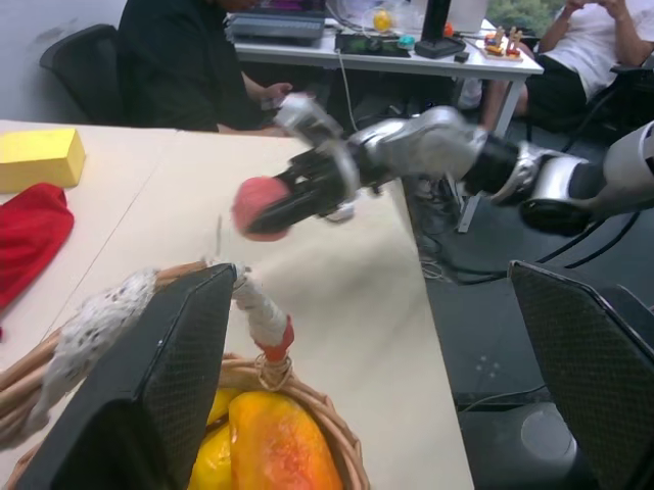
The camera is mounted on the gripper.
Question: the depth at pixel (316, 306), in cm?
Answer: ~43.1 cm.

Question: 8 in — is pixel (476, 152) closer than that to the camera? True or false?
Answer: False.

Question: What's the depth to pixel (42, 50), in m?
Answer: ~1.043 m.

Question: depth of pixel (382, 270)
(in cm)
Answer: ~48.0 cm.

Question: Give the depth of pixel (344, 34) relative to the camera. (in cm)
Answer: ~134.0 cm.

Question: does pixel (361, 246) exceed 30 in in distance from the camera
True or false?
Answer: False.

